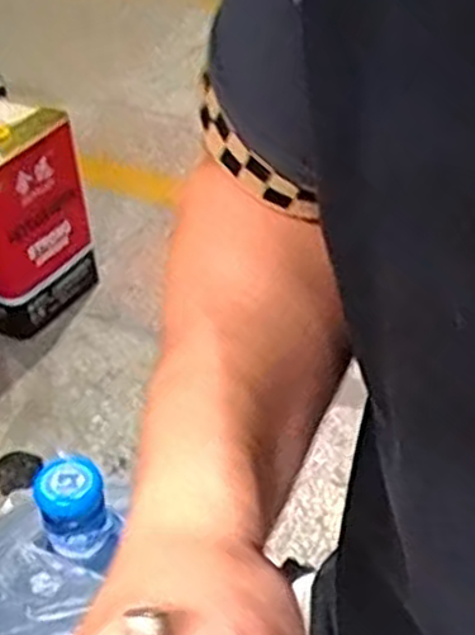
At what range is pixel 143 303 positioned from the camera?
6.003ft

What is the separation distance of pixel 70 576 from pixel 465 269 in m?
0.63

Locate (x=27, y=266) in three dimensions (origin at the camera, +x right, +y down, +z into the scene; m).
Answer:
(-0.387, -0.092, 1.696)

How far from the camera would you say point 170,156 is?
256.4 cm

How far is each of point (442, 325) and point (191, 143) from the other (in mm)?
2406

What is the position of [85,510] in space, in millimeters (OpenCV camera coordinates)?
(-126, 160, 754)

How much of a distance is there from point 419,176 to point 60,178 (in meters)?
1.49

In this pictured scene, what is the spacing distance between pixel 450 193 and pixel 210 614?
0.11 m

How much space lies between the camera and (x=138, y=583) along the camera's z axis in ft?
0.71

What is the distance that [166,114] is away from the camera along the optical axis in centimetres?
263.6

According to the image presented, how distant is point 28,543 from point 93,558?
64 millimetres

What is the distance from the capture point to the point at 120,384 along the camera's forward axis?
5.360 ft

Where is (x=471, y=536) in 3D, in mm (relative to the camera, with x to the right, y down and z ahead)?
(65, 61, 256)

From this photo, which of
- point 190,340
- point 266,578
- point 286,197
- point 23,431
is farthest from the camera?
point 23,431

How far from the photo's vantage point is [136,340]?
1.75 meters

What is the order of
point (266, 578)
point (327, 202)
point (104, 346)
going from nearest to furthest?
point (266, 578), point (327, 202), point (104, 346)

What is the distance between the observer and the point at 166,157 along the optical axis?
2.55 m

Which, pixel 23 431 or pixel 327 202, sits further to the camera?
pixel 23 431

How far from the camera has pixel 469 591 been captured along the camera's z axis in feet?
0.87

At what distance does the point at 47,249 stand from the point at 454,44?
1539 mm

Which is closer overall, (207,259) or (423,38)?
(423,38)

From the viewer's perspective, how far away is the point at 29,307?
5.679ft
